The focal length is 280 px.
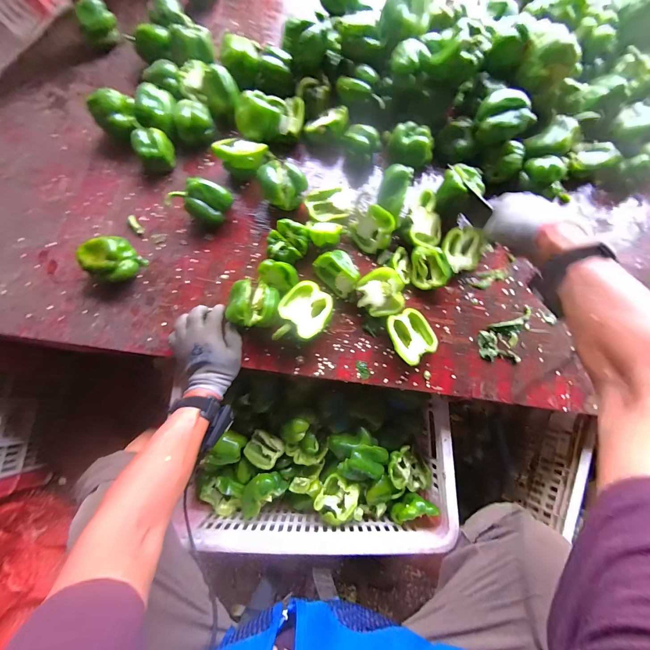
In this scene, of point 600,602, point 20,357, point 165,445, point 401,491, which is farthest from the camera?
point 20,357

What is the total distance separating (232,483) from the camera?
0.587 m

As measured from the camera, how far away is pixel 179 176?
586 millimetres

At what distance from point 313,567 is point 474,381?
0.404 meters

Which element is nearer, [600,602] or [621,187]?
[600,602]

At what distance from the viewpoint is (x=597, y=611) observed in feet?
0.505

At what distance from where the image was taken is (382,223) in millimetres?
499

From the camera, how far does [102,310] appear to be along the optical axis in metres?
0.506

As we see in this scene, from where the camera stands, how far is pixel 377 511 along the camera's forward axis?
0.546m

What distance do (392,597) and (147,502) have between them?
39.5 centimetres

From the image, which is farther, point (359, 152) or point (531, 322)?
point (359, 152)

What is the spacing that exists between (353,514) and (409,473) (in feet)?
0.433

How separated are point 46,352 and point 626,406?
105.2 cm

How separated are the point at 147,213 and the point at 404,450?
68.4cm

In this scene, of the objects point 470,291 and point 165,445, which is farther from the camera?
point 470,291

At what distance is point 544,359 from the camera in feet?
1.583

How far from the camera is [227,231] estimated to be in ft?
1.785

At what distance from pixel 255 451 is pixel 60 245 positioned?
551mm

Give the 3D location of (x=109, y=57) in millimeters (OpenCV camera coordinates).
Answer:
(-510, -631, 666)

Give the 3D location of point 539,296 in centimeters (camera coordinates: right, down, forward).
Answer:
(38.0, -5.0, 50.1)

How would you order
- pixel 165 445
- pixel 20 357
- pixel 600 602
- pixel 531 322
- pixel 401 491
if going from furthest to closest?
pixel 20 357 → pixel 401 491 → pixel 531 322 → pixel 165 445 → pixel 600 602

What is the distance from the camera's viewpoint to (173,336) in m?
0.465

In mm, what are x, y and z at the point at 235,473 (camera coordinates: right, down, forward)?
(-186, 310, 590)
